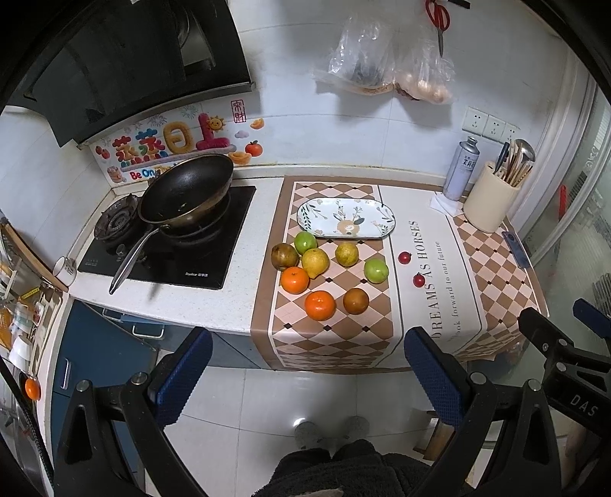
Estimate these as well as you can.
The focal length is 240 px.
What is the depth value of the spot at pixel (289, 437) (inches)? 35.8 inches
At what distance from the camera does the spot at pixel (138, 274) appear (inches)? 22.4 inches
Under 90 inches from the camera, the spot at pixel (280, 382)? Yes
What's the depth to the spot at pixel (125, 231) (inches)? 26.2 inches
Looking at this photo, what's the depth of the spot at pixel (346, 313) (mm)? 495 millimetres
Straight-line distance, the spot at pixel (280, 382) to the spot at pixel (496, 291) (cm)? 105.2 centimetres
